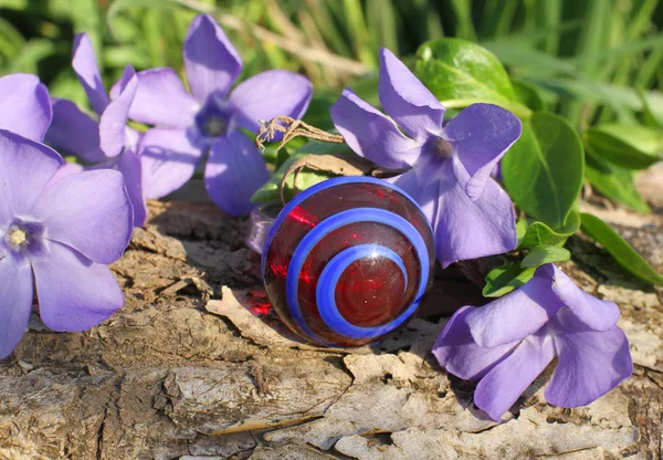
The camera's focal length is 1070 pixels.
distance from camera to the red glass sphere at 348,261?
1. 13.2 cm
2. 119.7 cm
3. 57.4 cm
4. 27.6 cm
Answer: 1
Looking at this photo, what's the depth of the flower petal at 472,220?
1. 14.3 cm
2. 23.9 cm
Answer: 1
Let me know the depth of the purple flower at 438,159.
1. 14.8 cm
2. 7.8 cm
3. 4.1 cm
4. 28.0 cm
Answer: 1
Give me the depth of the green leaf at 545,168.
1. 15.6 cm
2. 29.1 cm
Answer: 1
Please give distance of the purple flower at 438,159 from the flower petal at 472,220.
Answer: 1.1 cm
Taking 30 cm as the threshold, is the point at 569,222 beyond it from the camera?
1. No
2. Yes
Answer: 1
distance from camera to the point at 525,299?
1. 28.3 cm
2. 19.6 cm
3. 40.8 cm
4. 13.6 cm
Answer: 4
